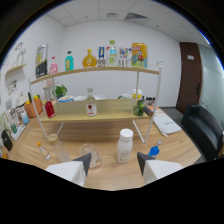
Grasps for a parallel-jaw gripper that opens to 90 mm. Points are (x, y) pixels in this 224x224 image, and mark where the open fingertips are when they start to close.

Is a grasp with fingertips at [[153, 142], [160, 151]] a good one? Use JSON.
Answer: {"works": true}

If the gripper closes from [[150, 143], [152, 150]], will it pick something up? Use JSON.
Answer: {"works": false, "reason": "slips"}

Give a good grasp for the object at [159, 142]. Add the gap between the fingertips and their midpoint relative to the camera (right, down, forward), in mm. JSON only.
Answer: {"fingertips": [[155, 143], [158, 150]], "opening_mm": 38, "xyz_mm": [172, 132, 286]}

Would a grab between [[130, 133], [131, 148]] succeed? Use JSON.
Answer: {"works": true}

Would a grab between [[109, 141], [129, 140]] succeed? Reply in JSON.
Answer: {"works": false, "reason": "finger_hits_object"}

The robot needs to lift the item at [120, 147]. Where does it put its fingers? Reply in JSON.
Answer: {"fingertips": [[116, 139], [135, 141]]}

